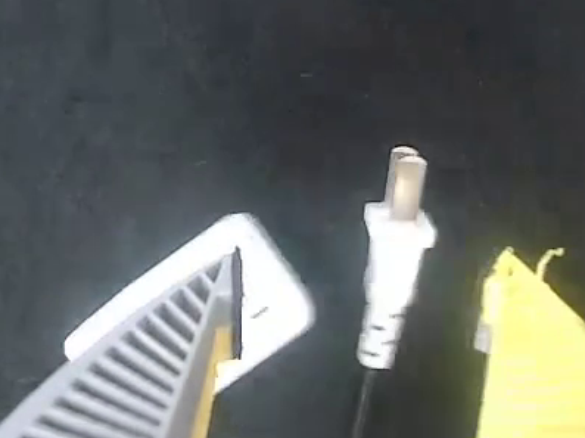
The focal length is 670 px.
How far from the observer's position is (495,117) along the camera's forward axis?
179 mm

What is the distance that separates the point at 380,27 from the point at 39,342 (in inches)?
4.80

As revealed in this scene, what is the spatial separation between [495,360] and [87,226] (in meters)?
0.115

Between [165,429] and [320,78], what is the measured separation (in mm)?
112

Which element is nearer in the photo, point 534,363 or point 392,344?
point 534,363

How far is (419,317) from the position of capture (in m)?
0.180

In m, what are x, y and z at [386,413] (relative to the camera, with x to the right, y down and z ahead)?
(0.025, 0.051, 0.180)

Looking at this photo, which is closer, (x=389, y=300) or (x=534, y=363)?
(x=534, y=363)

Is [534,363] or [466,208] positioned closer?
[534,363]

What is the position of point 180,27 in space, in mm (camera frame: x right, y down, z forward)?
(-30, -51, 176)

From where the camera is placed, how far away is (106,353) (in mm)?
101

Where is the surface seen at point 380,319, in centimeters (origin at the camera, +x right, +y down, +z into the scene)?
(2.3, 2.6, 17.3)

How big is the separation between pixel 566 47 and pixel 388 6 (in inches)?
1.96

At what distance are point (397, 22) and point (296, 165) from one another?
0.047 meters

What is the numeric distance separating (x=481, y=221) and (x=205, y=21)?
91 mm

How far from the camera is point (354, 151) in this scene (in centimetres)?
17.8

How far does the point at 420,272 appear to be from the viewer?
0.179 metres

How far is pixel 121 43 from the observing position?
175mm

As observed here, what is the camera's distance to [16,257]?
0.176 metres

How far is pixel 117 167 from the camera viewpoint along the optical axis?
0.176 meters

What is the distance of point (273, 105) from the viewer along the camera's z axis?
0.177 metres
